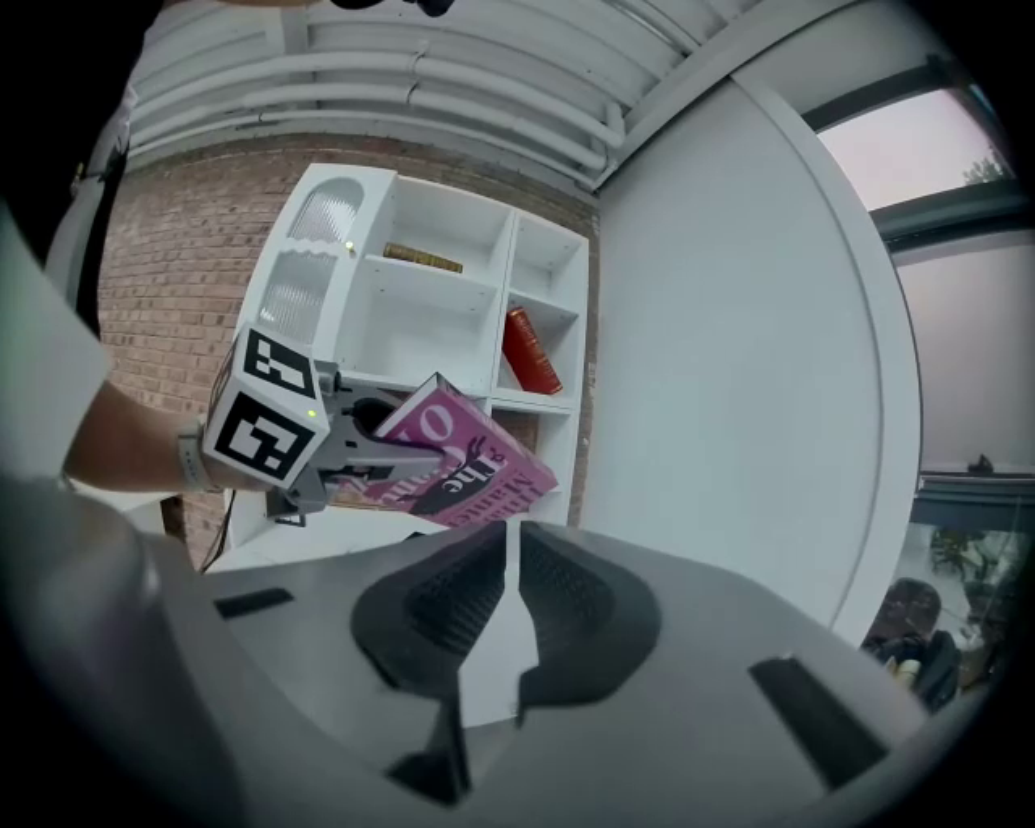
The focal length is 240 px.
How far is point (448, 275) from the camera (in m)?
0.618
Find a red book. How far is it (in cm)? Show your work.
Pixel: (531, 354)
Endpoints: (506, 315), (545, 394)
Size in pixels = sqrt((545 - 506)^2 + (394 - 315)^2) = 88 px
True size: about 25.7 cm
Distance = focal length * true size / size in pixels = 240 * 25.7 / 88 = 70.1 cm
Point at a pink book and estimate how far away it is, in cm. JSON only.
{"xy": [487, 461], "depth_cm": 26.7}
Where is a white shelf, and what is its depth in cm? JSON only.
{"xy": [424, 324], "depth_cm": 81.4}
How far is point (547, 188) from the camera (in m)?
1.104
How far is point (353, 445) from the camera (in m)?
0.170
